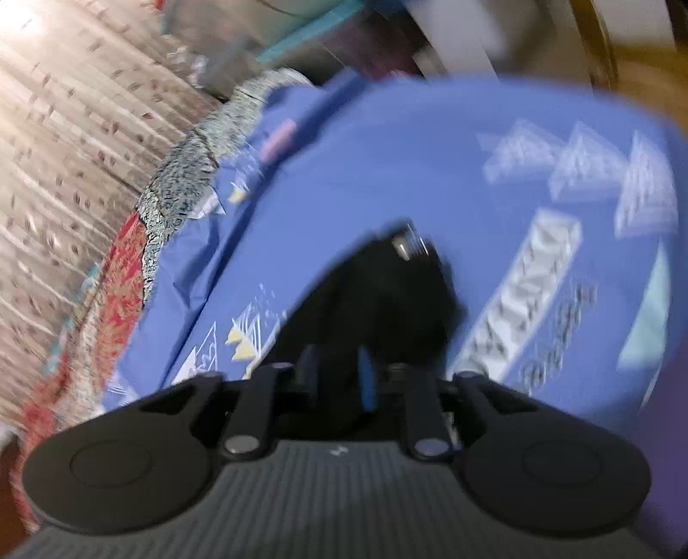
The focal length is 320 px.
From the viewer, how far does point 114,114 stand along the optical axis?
0.938m

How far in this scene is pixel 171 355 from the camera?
502 millimetres

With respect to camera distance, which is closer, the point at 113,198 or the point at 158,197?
the point at 158,197

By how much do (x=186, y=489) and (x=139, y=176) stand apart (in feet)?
4.623

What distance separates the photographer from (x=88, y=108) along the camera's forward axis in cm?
85.2

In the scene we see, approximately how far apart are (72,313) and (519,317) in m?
1.420

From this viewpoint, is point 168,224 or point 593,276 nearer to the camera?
point 593,276

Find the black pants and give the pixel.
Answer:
[386, 284]

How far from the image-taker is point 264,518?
0.126 ft

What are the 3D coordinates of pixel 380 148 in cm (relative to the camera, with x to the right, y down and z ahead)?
(5.5, -15.6, 37.1)

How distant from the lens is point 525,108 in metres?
0.257

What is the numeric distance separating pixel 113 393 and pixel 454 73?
2.914 ft

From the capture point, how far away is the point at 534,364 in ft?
0.553

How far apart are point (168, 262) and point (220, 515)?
0.585 m

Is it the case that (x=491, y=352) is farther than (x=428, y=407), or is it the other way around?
(x=491, y=352)

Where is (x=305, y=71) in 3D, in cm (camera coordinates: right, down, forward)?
(-6.4, -42.9, 57.6)

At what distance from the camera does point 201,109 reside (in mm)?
1157

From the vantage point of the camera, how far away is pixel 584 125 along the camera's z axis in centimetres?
20.5
